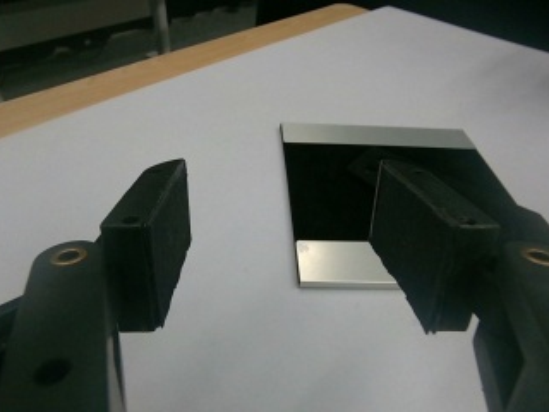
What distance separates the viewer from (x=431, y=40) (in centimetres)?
56.3

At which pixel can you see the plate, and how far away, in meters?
(342, 198), 0.263 meters

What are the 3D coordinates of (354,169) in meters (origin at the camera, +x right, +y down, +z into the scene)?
(0.061, -0.028, 0.289)

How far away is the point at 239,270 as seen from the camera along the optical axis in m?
0.21

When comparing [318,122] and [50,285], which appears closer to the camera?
[50,285]

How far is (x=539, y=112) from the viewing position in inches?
15.49

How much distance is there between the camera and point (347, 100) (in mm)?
384

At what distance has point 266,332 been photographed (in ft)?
0.60

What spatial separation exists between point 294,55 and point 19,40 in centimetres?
130.7

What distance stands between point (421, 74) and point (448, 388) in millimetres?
381

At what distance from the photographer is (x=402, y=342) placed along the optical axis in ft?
0.61

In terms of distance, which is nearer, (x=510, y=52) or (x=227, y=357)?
(x=227, y=357)

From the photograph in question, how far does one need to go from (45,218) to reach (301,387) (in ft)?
0.60

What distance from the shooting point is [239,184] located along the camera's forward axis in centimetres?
26.7

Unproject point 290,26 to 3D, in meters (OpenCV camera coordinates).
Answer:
(0.026, -0.296, 0.614)

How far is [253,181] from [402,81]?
0.26 metres

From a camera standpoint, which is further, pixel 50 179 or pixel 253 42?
pixel 253 42

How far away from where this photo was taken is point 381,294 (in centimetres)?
20.7
